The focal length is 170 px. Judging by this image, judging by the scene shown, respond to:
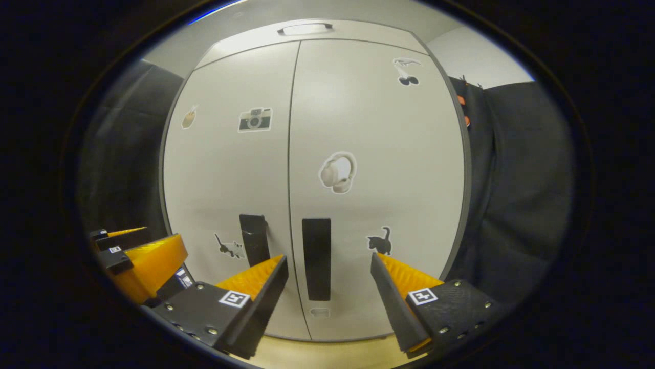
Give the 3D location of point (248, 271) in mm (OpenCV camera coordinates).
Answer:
(-63, 74, 103)

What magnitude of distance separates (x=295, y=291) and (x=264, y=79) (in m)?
0.318

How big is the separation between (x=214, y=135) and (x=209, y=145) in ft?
0.051

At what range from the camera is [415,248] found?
174 mm

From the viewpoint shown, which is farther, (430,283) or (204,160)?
(204,160)

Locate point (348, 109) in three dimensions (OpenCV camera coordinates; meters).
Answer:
(0.021, -0.098, 0.160)

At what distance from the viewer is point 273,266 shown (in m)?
0.121

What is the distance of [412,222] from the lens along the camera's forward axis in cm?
17.1

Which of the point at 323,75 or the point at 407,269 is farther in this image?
the point at 323,75

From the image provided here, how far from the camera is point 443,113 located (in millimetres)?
162

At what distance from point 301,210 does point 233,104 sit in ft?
0.570

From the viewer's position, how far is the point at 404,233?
172 mm

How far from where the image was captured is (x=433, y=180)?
0.168 metres

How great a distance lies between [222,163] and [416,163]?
0.224m

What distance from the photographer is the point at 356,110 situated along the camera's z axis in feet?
0.527

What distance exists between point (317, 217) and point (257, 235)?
0.074 meters

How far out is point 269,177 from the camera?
164 mm

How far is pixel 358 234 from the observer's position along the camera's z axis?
6.73 inches

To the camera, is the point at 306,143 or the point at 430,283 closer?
the point at 430,283

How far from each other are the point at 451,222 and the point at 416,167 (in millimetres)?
102

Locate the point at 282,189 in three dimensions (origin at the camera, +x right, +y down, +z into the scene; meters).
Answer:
(-0.048, 0.002, 0.165)
